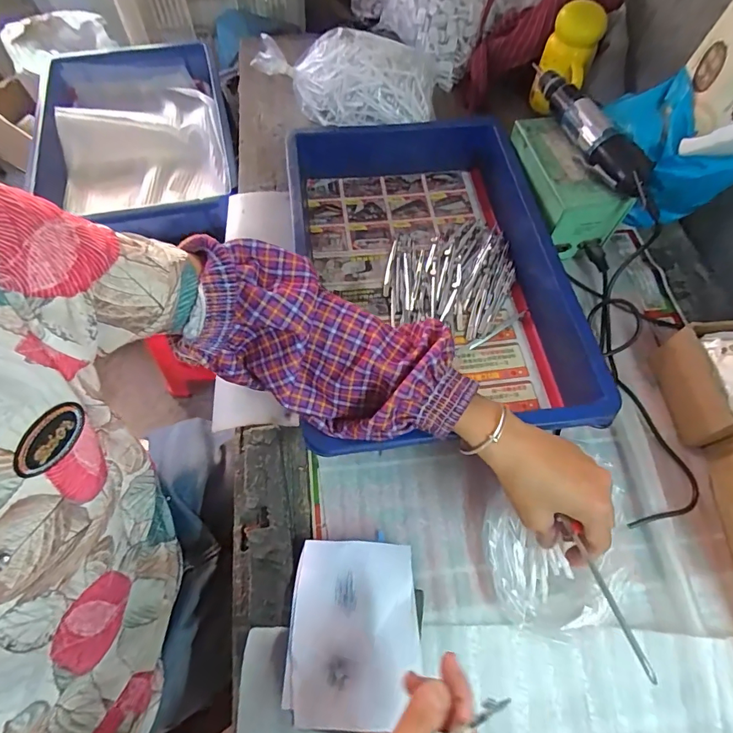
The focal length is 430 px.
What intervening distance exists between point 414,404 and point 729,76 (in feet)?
1.51

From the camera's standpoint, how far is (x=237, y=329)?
1.098 feet

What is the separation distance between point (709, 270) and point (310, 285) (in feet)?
1.72

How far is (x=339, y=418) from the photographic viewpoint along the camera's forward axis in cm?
37.3

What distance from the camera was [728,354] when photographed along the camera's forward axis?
423 mm

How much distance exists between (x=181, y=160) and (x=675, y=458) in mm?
810

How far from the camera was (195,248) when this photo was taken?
1.033ft

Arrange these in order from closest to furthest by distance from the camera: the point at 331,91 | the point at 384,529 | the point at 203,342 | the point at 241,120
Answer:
the point at 203,342 → the point at 384,529 → the point at 331,91 → the point at 241,120

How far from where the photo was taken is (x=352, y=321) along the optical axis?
1.121 ft

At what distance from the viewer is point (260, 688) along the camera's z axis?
13.58 inches

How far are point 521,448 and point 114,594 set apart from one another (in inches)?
14.40

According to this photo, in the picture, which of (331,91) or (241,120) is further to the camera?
(241,120)

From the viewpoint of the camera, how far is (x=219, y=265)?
0.987ft

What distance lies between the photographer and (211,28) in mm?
1026

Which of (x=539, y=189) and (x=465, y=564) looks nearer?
(x=465, y=564)

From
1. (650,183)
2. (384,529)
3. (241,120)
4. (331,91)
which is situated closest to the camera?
(384,529)

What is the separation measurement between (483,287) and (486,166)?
20.4 centimetres

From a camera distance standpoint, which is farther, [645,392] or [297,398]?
[645,392]

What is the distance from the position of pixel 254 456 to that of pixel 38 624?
0.629 feet

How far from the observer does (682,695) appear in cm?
34.3

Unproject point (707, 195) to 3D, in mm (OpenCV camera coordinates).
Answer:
(392, -197, 498)

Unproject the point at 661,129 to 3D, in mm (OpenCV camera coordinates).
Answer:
(330, -265, 485)

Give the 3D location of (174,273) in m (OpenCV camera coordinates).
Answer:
(-0.129, -0.062, 0.291)
